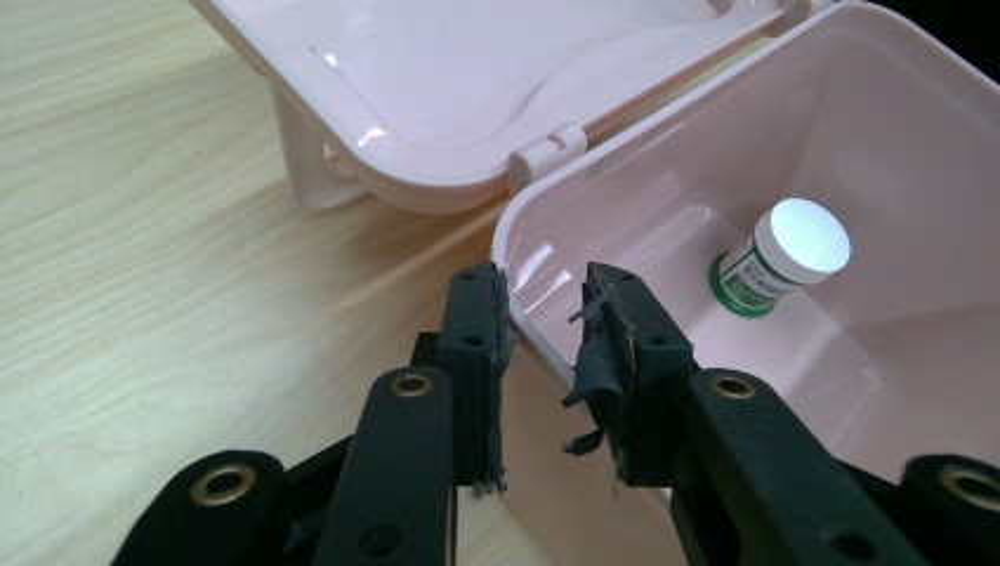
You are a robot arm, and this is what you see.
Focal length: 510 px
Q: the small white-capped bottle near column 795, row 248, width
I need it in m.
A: About 0.03 meters across.
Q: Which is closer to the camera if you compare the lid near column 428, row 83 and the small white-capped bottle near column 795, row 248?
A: The nearer one is the lid.
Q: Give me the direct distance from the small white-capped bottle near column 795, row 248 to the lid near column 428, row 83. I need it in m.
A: About 0.18 meters apart.
